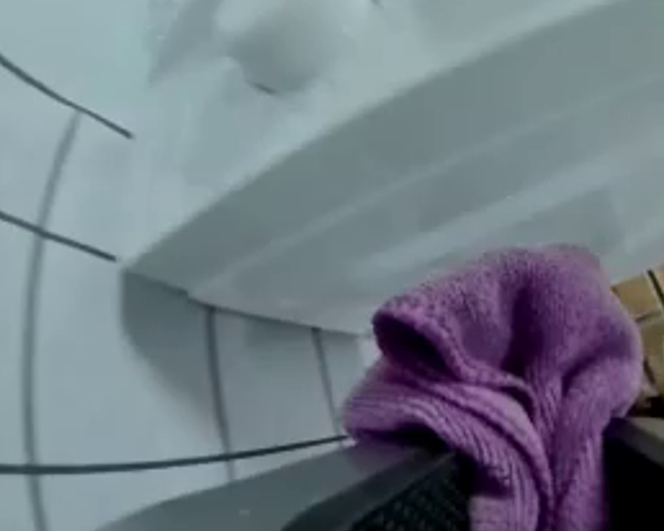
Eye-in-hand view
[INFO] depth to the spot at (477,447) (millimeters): 78
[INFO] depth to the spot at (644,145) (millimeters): 99
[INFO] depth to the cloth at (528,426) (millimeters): 77
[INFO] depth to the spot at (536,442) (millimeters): 76
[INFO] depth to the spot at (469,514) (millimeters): 84
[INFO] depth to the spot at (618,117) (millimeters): 88
